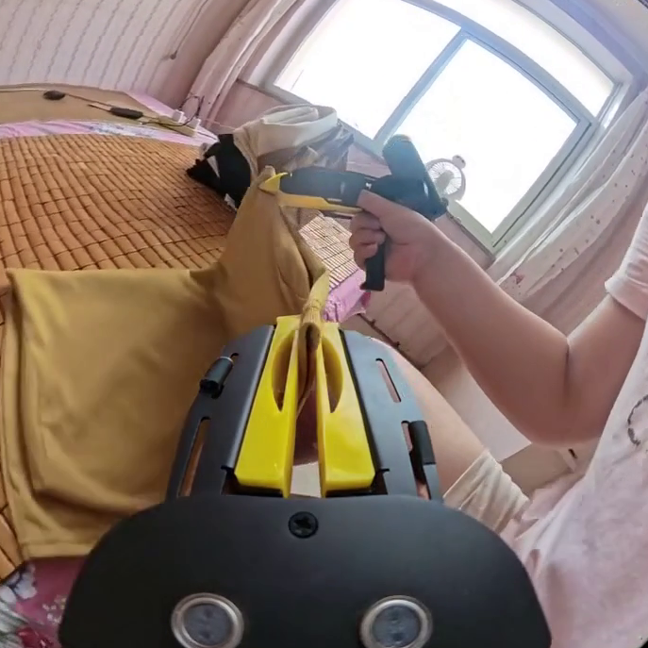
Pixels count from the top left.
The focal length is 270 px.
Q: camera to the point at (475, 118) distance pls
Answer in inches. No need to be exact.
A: It's 53 in away.
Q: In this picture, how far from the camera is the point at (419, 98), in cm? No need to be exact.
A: Somewhere near 143 cm.
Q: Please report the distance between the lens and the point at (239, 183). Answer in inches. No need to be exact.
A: The depth is 26 in.
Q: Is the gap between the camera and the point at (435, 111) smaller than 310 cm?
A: Yes
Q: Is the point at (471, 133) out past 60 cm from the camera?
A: Yes
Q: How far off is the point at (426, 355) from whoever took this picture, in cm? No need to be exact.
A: I'd say 197 cm.
